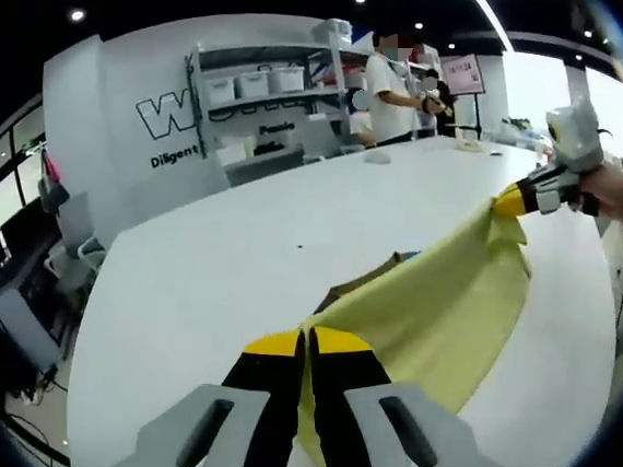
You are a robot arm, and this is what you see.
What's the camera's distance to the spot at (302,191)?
The camera is 70.7cm from the spot at (302,191).
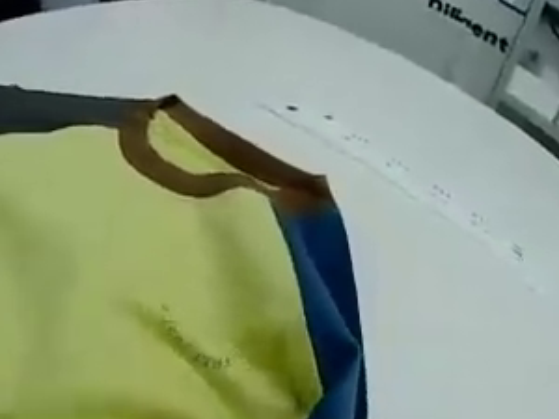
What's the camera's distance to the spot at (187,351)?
The camera is 12.2cm from the spot at (187,351).
